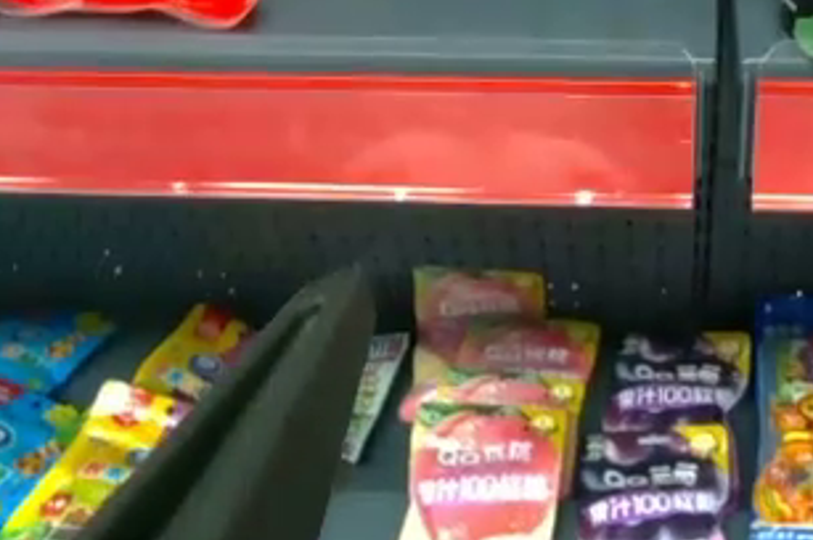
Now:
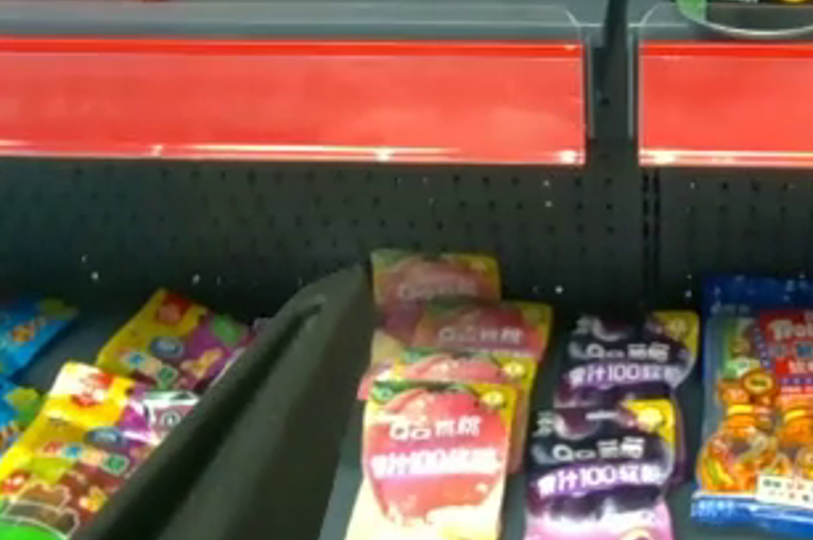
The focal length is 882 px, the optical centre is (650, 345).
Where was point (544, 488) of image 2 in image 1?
[596, 516]
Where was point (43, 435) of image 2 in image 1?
[84, 455]
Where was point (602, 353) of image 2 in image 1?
[651, 374]
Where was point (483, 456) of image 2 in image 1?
[534, 483]
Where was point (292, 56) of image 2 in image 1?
[385, 93]
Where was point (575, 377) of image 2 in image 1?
[625, 399]
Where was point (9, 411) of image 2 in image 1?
[48, 430]
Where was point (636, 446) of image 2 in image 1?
[690, 472]
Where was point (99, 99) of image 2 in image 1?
[178, 135]
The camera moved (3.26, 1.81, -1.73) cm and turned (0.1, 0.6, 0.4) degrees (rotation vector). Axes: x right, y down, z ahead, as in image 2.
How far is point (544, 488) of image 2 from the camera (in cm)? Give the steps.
In image 1: (596, 516)
Lens distortion: small
Corrected for the turn = (596, 516) rotated by (-0.1, -0.6, -0.4) degrees = (588, 518)
Shift in x = 588 - 544 = 44 px
Pixels from centre = 588 - 650 = -62 px
Depth = (focal length * move right - pixels from centre * move ahead) / shift = (882 * 3.26 - (-62) * (-1.73)) / 44 = (2875.32 - 107.26) / 44 = 2768.06 / 44 = 62.9 cm
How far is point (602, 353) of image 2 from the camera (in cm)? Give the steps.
In image 1: (651, 374)
Lens distortion: small
Corrected for the turn = (651, 374) rotated by (-0.1, -0.6, -0.4) degrees = (642, 376)
Shift in x = 642 - 602 = 40 px
Pixels from centre = 642 - 650 = -8 px
Depth = (focal length * move right - pixels from centre * move ahead) / shift = (882 * 3.26 - (-8) * (-1.73)) / 40 = (2875.32 - 13.84) / 40 = 2861.48 / 40 = 71.5 cm
